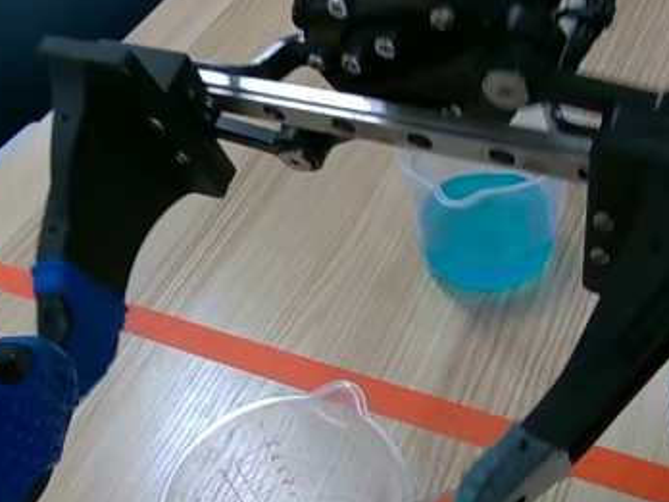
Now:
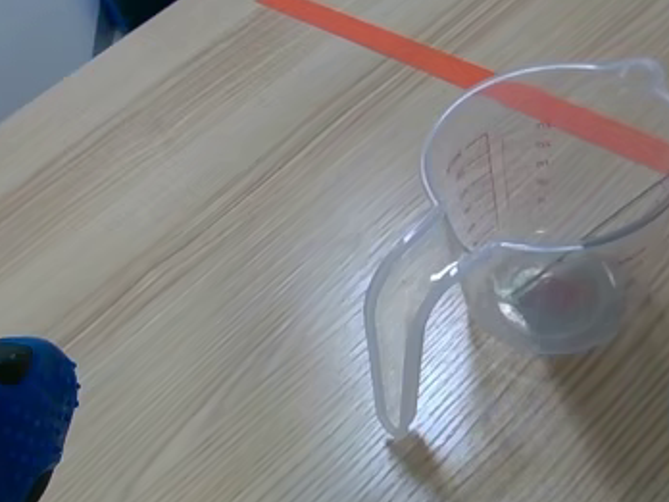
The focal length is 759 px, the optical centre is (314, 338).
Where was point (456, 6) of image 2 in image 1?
[169, 258]
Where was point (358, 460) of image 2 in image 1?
out of view
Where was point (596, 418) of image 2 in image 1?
out of view
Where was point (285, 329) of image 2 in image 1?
out of view
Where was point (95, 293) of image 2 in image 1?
out of view
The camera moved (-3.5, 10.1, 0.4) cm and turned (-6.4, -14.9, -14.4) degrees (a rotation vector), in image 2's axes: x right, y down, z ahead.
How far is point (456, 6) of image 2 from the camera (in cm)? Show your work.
Same point in image 1: (169, 258)
Lens distortion: small
Without the rotation = (169, 258) rotated by (6.4, 14.9, 14.4) degrees = (401, 164)
Disparity in y = 164 - 6 = 158 px
Pixels from centre = 164 - 338 = -174 px
Depth = (focal length * move down - pixels from centre * move ahead) / disparity = (759 * 10.1 - (-174) * 0.4) / 158 = (7665.9 - (-69.6)) / 158 = 7735.5 / 158 = 49.0 cm
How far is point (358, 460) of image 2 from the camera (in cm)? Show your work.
Same point in image 1: out of view, so can't triangulate
Depth by eye ~ 31.2 cm
